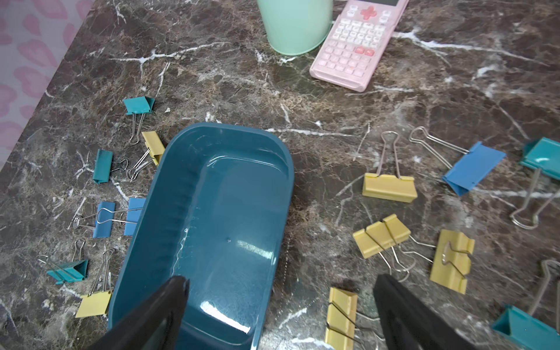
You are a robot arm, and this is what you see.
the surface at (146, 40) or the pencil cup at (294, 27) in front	pencil cup at (294, 27)
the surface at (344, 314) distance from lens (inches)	7.7
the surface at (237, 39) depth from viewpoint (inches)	13.6
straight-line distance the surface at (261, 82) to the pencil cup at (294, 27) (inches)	3.3
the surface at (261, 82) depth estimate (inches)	12.2
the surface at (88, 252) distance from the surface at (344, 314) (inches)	15.2
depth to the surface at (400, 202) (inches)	8.9
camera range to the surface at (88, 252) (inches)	12.3
